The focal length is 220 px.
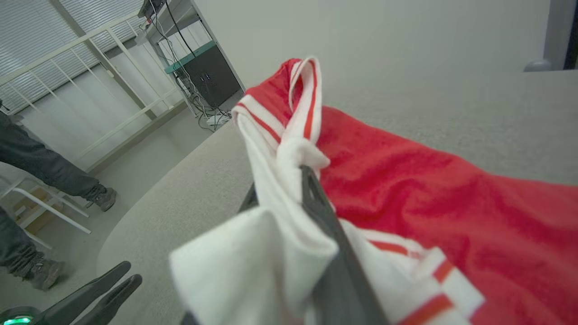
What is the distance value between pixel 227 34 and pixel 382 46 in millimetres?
592

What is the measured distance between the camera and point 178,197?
351 millimetres

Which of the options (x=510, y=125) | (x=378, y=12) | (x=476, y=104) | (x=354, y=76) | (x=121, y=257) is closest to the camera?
(x=510, y=125)

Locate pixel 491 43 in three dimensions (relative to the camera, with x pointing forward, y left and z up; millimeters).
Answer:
(419, -409, 234)

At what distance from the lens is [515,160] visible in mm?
172

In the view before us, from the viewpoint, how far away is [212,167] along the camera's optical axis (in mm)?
382

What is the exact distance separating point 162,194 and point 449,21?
65.7 centimetres

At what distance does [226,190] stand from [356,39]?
531 millimetres

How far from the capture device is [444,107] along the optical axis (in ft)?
0.875

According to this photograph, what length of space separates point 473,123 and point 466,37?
353mm

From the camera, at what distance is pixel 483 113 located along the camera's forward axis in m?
0.233

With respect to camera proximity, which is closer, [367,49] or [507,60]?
[507,60]

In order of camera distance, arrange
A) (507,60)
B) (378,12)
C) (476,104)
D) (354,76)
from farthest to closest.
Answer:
(354,76) > (378,12) > (507,60) > (476,104)

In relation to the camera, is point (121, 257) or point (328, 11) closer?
point (121, 257)

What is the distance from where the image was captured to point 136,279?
22.9cm

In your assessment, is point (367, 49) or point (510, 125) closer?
point (510, 125)

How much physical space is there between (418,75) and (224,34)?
71.0 centimetres

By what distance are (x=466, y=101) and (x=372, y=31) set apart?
1.262 feet

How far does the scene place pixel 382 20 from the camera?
51.7cm

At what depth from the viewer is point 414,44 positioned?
508 mm

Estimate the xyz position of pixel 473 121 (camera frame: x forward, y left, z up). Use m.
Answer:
(0.228, -0.198, 0.042)

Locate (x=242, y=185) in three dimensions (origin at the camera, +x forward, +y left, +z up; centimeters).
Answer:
(29.7, 6.0, -3.3)

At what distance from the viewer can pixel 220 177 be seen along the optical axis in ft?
1.113
